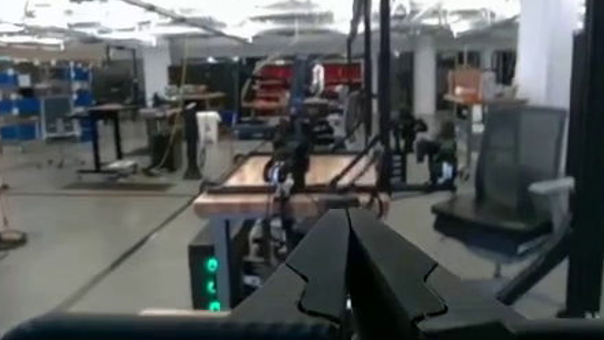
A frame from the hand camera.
**Estimate the distance between the camera and the surface at (245,4). Use feet.**
Its depth is about 17.1 ft.

**Estimate the distance between the camera and the surface at (304,25). Use feet.**
Its depth is about 17.2 ft.

**Estimate the distance between the camera and the surface at (316,32). Use feet.**
Its depth is about 17.5 ft.

**Estimate the distance between the camera and the surface at (305,183). Use feet.**
Its depth is about 6.3 ft.

**Estimate the distance between the camera and the surface at (3,318). Use feet.**
Its depth is about 8.7 ft.

